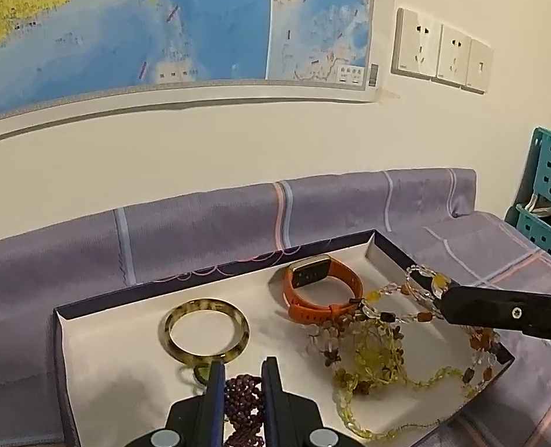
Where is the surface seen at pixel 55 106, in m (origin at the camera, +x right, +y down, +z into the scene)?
(-0.175, -0.105, 0.243)

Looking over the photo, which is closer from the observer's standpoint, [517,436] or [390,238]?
[517,436]

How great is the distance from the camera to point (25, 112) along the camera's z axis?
23.1 cm

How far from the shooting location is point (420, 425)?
19.9 cm

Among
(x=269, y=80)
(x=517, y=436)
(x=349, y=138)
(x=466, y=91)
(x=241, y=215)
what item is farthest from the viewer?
(x=466, y=91)

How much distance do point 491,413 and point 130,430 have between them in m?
0.26

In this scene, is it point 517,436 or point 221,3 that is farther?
point 221,3

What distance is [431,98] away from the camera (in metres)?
0.47

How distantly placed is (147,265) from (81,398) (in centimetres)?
15.7

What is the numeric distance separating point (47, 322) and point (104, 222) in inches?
4.17

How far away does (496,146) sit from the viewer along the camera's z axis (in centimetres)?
62.6

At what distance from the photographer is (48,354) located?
0.21 m

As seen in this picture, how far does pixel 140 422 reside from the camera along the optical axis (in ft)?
0.59

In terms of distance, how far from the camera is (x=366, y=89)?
401mm

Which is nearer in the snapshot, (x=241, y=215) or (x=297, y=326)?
(x=297, y=326)

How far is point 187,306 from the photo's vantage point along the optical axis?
10.31 inches

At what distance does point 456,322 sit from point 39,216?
1.085ft

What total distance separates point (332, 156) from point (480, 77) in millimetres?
337

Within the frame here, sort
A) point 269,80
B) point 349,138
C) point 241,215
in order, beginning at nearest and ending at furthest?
point 269,80 → point 241,215 → point 349,138

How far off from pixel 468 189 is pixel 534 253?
0.611ft

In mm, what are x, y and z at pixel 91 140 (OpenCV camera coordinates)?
(-155, -77, 275)

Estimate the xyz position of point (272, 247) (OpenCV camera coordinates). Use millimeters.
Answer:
(-3, 27, 396)

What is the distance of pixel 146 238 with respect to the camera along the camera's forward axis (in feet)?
1.04
